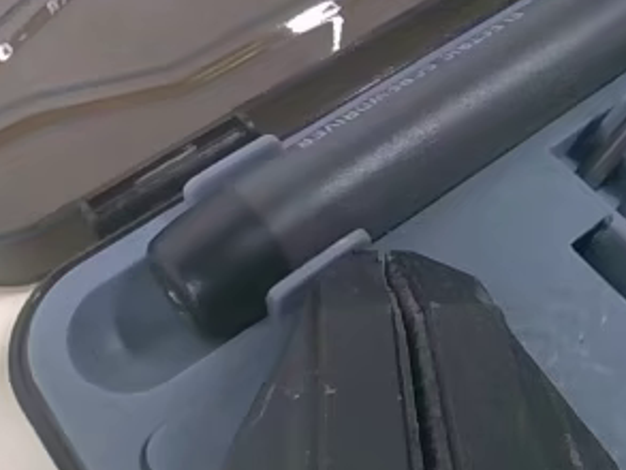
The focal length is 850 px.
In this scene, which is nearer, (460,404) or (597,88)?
(460,404)

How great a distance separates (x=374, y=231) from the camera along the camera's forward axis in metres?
0.119

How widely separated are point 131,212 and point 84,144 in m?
0.024

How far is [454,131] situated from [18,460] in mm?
74

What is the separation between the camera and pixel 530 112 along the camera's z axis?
0.420 feet

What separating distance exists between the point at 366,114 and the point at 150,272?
39 millimetres

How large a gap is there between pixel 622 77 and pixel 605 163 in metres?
0.019

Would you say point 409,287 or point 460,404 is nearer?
point 460,404

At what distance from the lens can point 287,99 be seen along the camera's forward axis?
0.118 meters

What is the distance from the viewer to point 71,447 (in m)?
0.105

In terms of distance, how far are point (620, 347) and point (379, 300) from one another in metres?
0.034

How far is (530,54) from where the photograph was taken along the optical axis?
13.0 cm

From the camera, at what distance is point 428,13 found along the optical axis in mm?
124

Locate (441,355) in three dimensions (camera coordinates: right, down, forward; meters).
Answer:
(0.012, 0.012, 0.081)

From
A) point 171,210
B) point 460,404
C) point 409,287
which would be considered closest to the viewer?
point 460,404

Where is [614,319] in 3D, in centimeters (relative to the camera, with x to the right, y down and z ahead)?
(3.9, 1.1, 11.0)

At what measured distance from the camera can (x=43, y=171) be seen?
0.401 ft

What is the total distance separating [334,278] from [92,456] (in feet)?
0.121

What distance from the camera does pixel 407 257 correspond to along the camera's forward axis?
0.356 ft

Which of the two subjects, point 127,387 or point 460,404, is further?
point 127,387

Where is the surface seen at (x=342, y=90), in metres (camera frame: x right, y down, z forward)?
(0.004, -0.020, 0.117)

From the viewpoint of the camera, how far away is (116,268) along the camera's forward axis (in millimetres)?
123

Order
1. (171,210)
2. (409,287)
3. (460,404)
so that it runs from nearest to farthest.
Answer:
1. (460,404)
2. (409,287)
3. (171,210)
